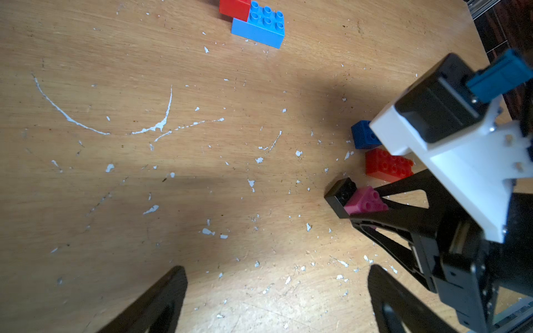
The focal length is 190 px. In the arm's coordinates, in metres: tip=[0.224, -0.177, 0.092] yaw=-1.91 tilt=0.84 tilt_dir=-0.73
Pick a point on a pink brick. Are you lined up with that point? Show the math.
Pink brick: pixel (365, 201)
Spot straight below the gripper: (236, 253)
Error right in the picture ≈ 0.117 m
Error up in the picture ≈ 0.043 m
Picture right, in the arm's axes = (cos(yaw), sin(yaw)) = (cos(-1.91), sin(-1.91)) = (-0.333, -0.943)
Picture up, in the arm's axes = (-sin(yaw), cos(yaw)) = (0.943, -0.333)
Move = error right × picture right + error up × picture up = 0.117 × (-0.333, -0.943) + 0.043 × (0.943, -0.333) = (0.002, -0.125) m
New position = tip + move = (0.224, -0.177) + (0.002, -0.125) = (0.226, -0.302) m
Distance to move = √(0.002² + (-0.125)²) = 0.125 m
Lined up (within 0.02 m)? 0.125 ≥ 0.02, so no
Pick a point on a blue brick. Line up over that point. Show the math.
Blue brick: pixel (263, 29)
Spot straight below the gripper: (236, 253)
Error right in the picture ≈ 0.017 m
Error up in the picture ≈ 0.235 m
Picture right, in the arm's axes = (cos(yaw), sin(yaw)) = (cos(-1.91), sin(-1.91)) = (-0.333, -0.943)
Picture up, in the arm's axes = (-sin(yaw), cos(yaw)) = (0.943, -0.333)
Move = error right × picture right + error up × picture up = 0.017 × (-0.333, -0.943) + 0.235 × (0.943, -0.333) = (0.216, -0.094) m
New position = tip + move = (0.224, -0.177) + (0.216, -0.094) = (0.440, -0.271) m
Distance to move = √(0.216² + (-0.094)²) = 0.236 m
Lined up before the move (within 0.02 m)? 0.236 ≥ 0.02, so no
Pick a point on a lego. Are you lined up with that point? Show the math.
Lego: pixel (389, 168)
Spot straight below the gripper: (236, 253)
Error right in the picture ≈ 0.192 m
Error up in the picture ≈ 0.090 m
Picture right, in the arm's axes = (cos(yaw), sin(yaw)) = (cos(-1.91), sin(-1.91)) = (-0.333, -0.943)
Picture up, in the arm's axes = (-sin(yaw), cos(yaw)) = (0.943, -0.333)
Move = error right × picture right + error up × picture up = 0.192 × (-0.333, -0.943) + 0.090 × (0.943, -0.333) = (0.021, -0.211) m
New position = tip + move = (0.224, -0.177) + (0.021, -0.211) = (0.245, -0.388) m
Distance to move = √(0.021² + (-0.211)²) = 0.212 m
Lined up (within 0.02 m)? 0.212 ≥ 0.02, so no
